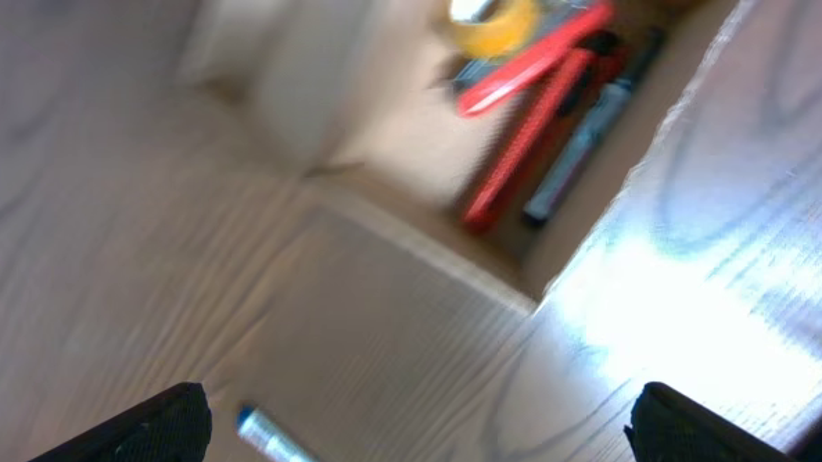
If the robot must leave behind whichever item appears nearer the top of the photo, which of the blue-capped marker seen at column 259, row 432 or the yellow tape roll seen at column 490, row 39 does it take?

the blue-capped marker

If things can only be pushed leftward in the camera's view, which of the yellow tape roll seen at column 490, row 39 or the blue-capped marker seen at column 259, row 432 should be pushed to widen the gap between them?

the blue-capped marker

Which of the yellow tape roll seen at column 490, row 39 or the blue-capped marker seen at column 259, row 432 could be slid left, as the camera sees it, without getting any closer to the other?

the blue-capped marker

